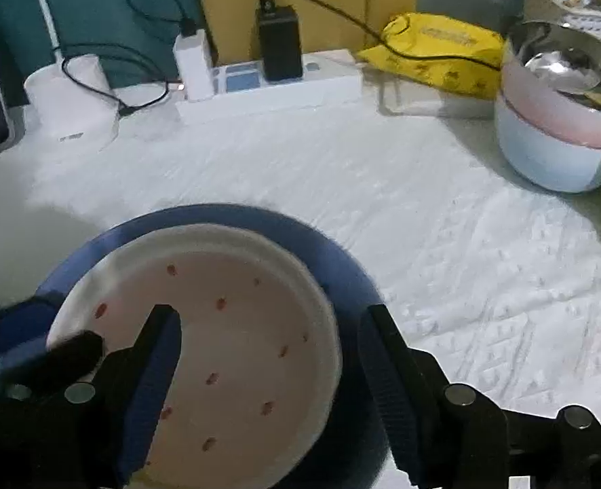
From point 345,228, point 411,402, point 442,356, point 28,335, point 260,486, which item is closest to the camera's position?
point 411,402

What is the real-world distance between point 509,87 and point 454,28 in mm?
141

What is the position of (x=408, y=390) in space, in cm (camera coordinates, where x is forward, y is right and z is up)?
(8.4, 2.3, -3.2)

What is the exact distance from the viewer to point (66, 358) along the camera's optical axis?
0.128 metres

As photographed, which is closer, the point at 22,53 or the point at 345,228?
the point at 345,228

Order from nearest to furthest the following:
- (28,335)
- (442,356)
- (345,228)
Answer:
(28,335)
(442,356)
(345,228)

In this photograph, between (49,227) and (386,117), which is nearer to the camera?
(49,227)

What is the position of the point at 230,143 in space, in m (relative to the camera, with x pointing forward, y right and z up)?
(0.365, -0.063, 0.091)

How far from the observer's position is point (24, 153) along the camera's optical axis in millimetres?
381

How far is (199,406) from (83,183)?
0.260 metres

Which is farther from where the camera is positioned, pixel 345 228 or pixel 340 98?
pixel 340 98

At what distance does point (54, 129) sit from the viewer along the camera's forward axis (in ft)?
1.247

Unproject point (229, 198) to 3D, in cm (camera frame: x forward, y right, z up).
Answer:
(32.1, -5.5, 3.5)

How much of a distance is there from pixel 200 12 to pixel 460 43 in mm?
281

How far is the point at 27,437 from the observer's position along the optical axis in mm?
63

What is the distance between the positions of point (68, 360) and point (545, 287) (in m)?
0.270

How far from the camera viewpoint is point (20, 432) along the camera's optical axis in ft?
0.210

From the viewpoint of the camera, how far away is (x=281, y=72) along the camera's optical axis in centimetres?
37.6

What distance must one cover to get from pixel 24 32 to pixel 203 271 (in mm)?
396

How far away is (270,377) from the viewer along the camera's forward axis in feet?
0.594

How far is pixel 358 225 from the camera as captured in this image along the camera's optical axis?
0.294 m

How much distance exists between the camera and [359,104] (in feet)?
1.285

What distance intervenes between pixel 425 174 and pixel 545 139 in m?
0.104
